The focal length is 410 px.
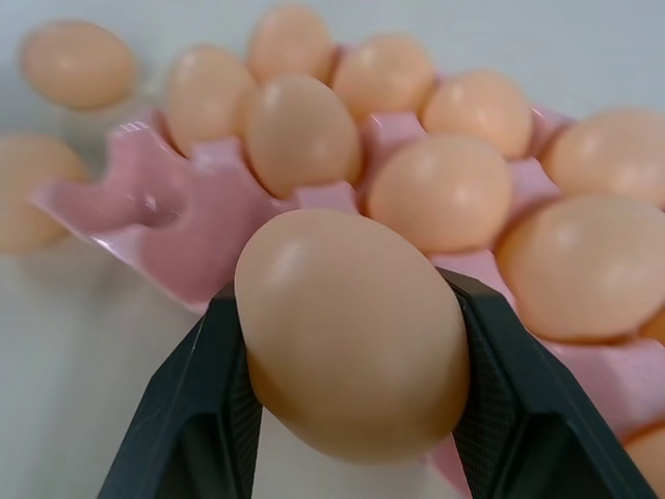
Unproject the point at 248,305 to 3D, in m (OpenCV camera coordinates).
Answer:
(-0.014, 0.010, 0.071)

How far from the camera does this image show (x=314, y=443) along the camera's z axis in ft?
0.227

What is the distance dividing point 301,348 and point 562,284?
0.069 meters

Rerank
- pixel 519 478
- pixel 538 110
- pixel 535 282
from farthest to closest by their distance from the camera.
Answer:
pixel 538 110 → pixel 535 282 → pixel 519 478

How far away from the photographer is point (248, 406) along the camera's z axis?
0.223 ft

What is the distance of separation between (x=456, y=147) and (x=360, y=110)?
51 mm

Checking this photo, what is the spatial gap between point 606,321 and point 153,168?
143 mm

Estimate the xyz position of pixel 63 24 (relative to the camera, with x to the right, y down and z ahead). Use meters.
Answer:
(-0.115, -0.097, 0.175)

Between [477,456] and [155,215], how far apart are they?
0.402 feet

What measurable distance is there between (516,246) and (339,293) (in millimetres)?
67

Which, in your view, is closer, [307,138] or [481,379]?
[481,379]

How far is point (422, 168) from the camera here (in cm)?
11.1

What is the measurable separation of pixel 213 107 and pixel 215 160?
22mm

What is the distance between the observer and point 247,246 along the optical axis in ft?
0.266

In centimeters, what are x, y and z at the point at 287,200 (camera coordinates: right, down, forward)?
(-1.3, -1.5, 13.1)

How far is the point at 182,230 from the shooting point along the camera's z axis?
12.3cm

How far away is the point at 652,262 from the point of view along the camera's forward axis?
0.311ft

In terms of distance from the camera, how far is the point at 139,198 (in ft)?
0.465

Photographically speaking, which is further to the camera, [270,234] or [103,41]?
[103,41]

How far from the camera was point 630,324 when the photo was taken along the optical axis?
96mm

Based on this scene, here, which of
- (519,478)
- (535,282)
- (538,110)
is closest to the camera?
(519,478)

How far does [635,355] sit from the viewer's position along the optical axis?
0.093 meters

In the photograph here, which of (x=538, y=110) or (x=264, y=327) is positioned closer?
(x=264, y=327)
